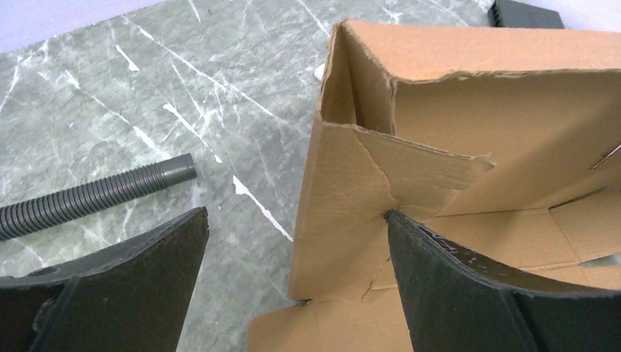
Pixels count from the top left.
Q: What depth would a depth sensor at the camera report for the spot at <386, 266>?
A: 256 millimetres
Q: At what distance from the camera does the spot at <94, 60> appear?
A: 343 millimetres
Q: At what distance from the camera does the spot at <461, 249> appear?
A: 96 millimetres
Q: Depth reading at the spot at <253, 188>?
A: 291 millimetres
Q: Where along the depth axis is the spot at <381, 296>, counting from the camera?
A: 256 millimetres
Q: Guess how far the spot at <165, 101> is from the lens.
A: 328 millimetres
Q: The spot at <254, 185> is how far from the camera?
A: 292 millimetres
